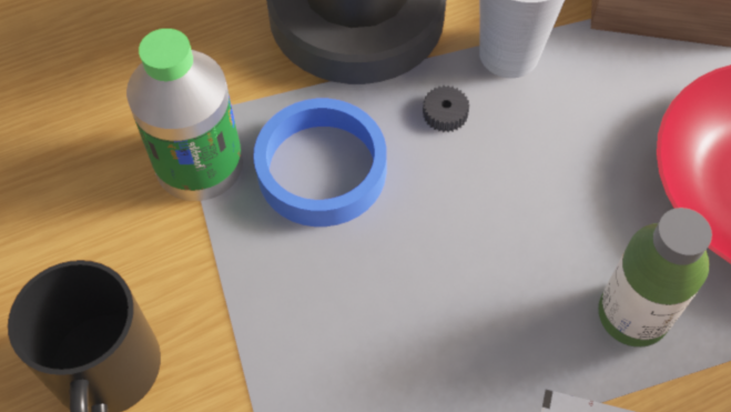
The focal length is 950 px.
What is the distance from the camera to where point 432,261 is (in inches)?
25.65

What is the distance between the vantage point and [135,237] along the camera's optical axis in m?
0.66

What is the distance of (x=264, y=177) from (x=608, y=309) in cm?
24.8

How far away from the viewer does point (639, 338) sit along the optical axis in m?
0.61

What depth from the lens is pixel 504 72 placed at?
0.72 metres

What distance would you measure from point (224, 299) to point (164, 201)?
3.49 inches

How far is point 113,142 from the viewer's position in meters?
0.70

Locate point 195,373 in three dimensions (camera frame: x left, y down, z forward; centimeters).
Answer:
(10.9, 10.7, 61.5)

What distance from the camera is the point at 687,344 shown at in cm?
62.1

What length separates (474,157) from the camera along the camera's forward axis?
0.69 meters

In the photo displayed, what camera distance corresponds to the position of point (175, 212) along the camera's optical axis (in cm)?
67.2

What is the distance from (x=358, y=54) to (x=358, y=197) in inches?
4.48

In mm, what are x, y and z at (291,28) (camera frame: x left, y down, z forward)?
(55, -132, 706)
